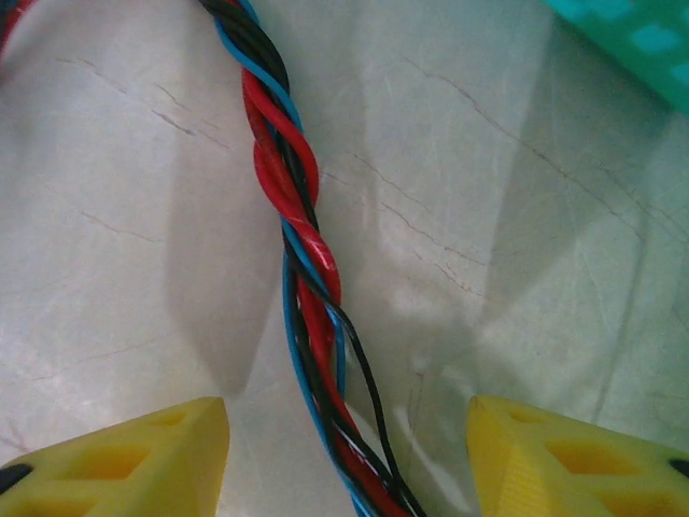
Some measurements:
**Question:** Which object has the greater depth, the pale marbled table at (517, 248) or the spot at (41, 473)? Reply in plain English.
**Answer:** In terms of distance to the camera, between the pale marbled table at (517, 248) and the spot at (41, 473) the larger belongs to the pale marbled table at (517, 248).

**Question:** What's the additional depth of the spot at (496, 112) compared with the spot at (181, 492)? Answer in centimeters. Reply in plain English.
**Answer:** The distance from the camera to the spot at (496, 112) exceeds that to the spot at (181, 492) by 2.7 cm.

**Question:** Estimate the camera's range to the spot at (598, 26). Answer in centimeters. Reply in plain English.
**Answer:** The spot at (598, 26) appears at a camera distance of 8.5 cm.

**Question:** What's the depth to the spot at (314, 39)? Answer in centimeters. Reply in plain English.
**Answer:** The spot at (314, 39) sits 9.4 cm from the camera.

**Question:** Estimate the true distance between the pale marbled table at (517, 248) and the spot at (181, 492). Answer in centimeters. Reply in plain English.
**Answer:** The spot at (181, 492) lies at a distance from the pale marbled table at (517, 248) of about 8.7 cm.

